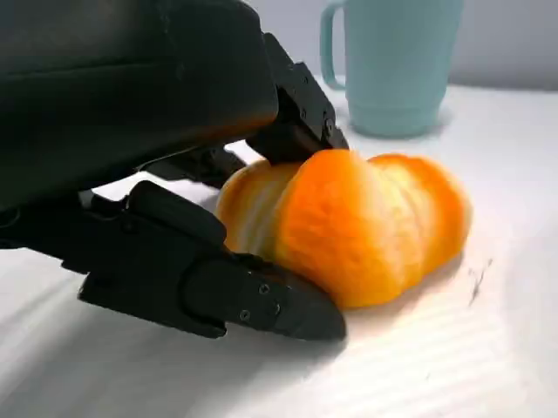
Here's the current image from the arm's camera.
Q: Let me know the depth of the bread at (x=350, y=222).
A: 4.2 in.
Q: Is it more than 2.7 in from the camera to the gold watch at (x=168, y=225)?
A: No gold watch in view, so I can't say.
